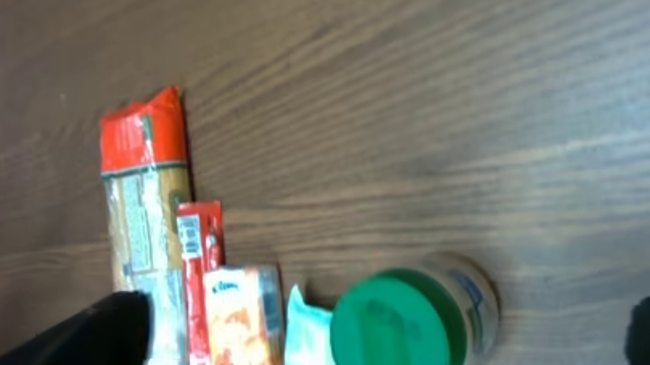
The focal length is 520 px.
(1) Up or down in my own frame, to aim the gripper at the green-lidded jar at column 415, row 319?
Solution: down
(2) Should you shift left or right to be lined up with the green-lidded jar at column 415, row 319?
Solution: right
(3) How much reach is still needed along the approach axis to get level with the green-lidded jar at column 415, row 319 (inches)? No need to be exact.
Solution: 4 inches
